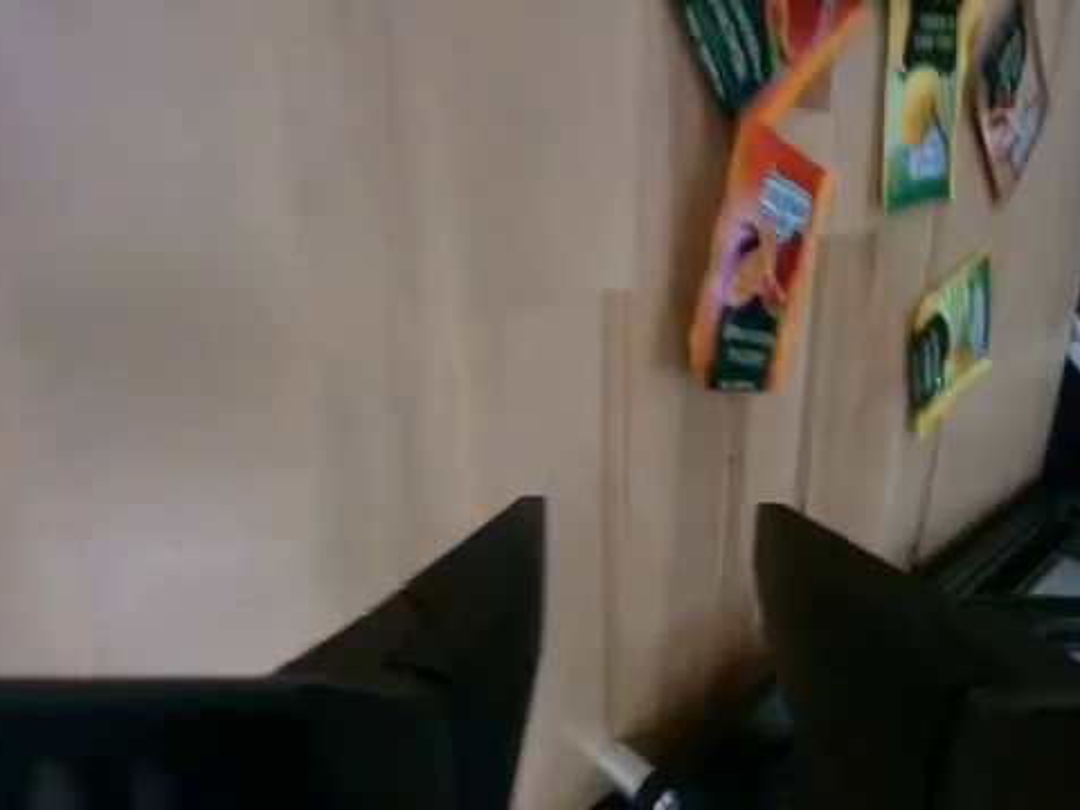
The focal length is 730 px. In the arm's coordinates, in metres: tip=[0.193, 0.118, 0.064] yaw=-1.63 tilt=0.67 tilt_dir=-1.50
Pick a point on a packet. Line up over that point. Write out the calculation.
Packet: at (952, 313)
Where the gripper would land: (441, 425)
Offset right in the picture ~ 0.258 m
Offset up in the picture ~ 0.003 m
Picture right, in the arm's axes = (cos(yaw), sin(yaw)) = (cos(-1.63), sin(-1.63)) = (-0.059, -0.998)
Picture up, in the arm's axes = (-sin(yaw), cos(yaw)) = (0.998, -0.059)
Move = offset right * picture right + offset up * picture up = 0.258 * (-0.059, -0.998) + 0.003 * (0.998, -0.059) = (-0.012, -0.258) m
Target = tip + move = (0.193, 0.118) + (-0.012, -0.258) = (0.181, -0.140) m
Length of the move = sqrt((-0.012)**2 + (-0.258)**2) = 0.258 m
Already lined up (within 0.02 m)? 0.258 >= 0.02, so no
